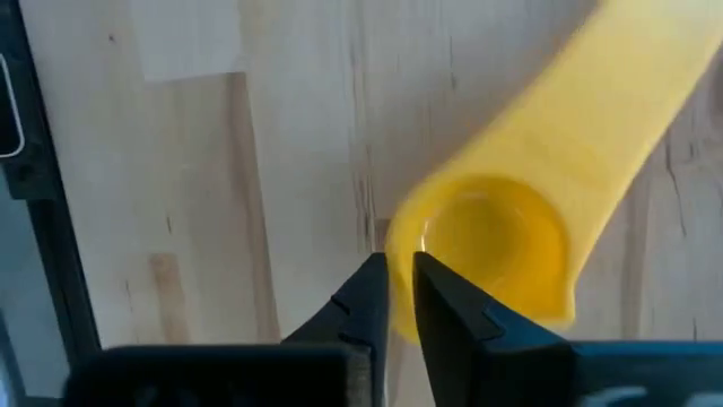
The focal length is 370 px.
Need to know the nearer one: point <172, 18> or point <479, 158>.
Point <479, 158>, it seems.

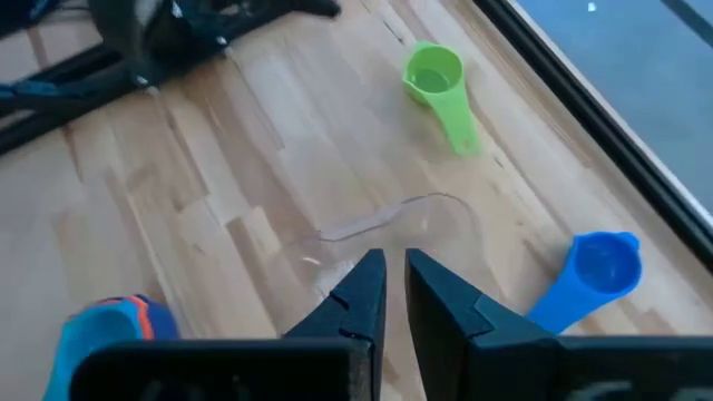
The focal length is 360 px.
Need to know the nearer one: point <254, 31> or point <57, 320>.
Point <57, 320>, it seems.

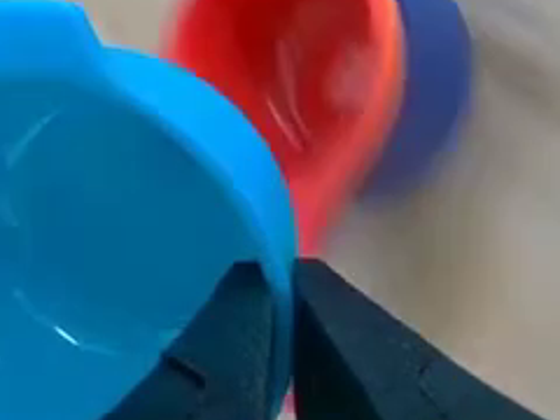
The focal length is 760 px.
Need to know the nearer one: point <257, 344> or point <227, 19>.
Point <257, 344>, it seems.

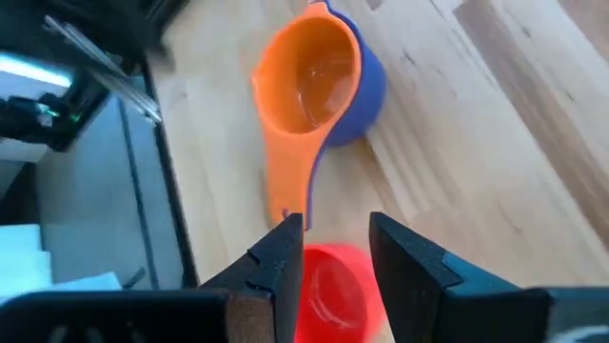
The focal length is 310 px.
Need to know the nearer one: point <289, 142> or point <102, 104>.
Point <289, 142>, it seems.

